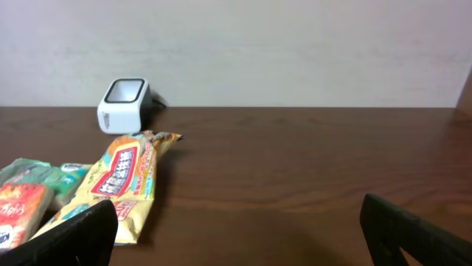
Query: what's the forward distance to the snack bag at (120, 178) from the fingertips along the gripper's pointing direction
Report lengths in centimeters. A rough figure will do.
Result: Close to 20cm.
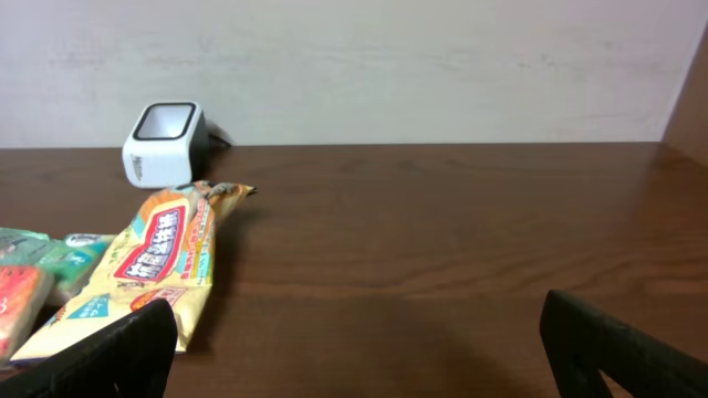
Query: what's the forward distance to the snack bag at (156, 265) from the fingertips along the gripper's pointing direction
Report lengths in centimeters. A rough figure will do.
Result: Close to 18cm.
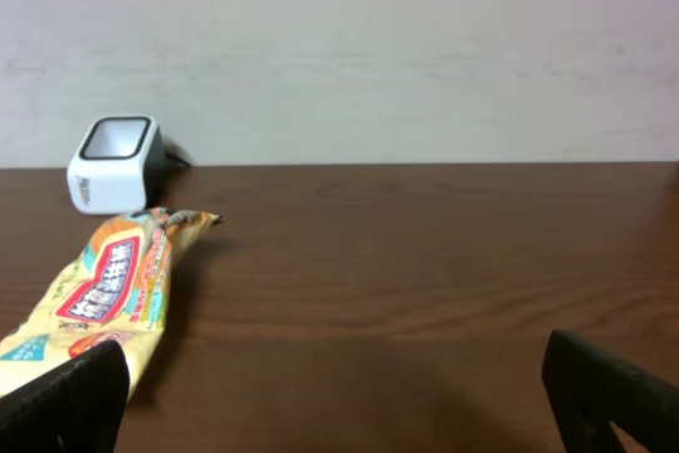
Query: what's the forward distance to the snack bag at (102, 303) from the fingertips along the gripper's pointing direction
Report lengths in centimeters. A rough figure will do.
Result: Close to 18cm.
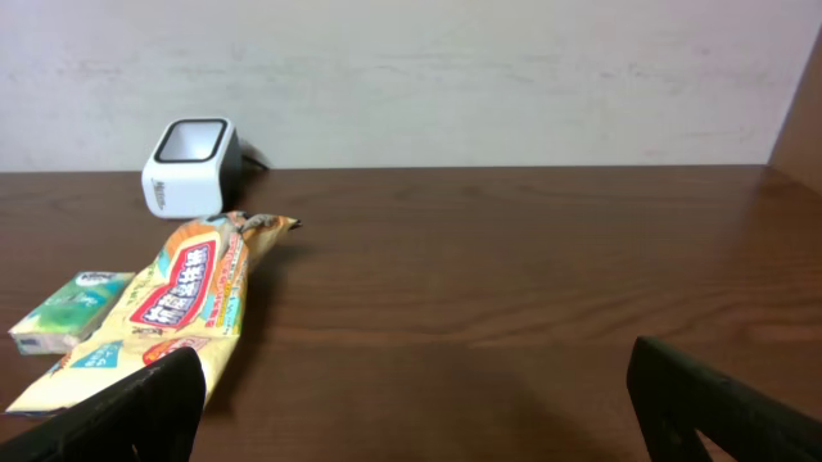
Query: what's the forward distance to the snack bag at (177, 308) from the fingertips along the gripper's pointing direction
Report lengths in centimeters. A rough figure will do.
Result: Close to 18cm.
